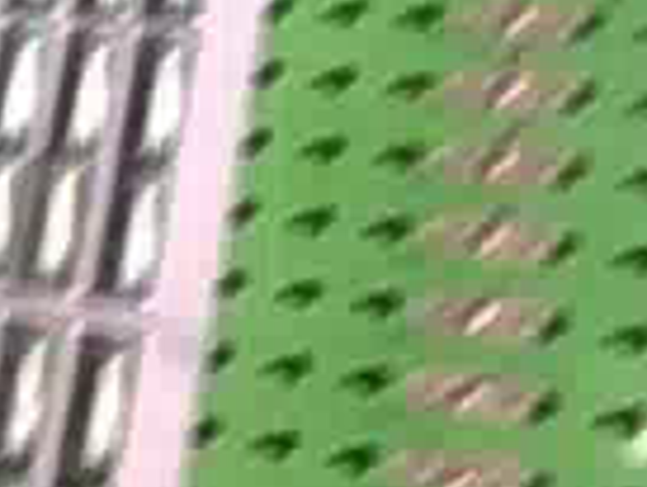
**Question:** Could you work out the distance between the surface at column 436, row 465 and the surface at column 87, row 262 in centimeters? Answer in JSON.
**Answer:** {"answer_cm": 25.8}

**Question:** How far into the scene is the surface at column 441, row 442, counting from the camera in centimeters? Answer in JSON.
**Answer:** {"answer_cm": 65.3}

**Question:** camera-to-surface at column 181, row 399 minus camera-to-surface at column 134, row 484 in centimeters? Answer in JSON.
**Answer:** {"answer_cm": 9.0}

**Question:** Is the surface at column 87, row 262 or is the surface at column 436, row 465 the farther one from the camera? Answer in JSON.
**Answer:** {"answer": "surface at column 436, row 465"}

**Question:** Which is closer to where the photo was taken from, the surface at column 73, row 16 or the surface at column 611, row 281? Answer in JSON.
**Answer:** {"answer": "surface at column 73, row 16"}

